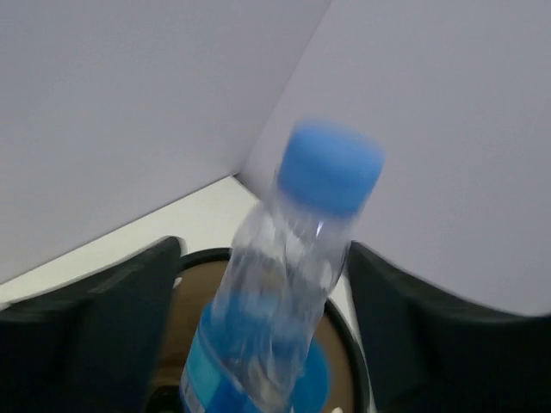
**Can you tell how far the point at [6, 144] is from the camera? Tell me briefly.**
Depth: 30.5 centimetres.

**Which one's nearer, the point at [58, 270] or the point at [50, 372]? Tell me briefly.**
Going with the point at [50, 372].

**What distance separates the point at [119, 209] from the camera? Tell me briefly.**
Approximately 52.2 centimetres.

**Depth reading at the point at [273, 160]? Tell me briefly.**
About 75.5 centimetres.

**So is the point at [117, 77] further from the camera than 20 centimetres, would you say?**
yes

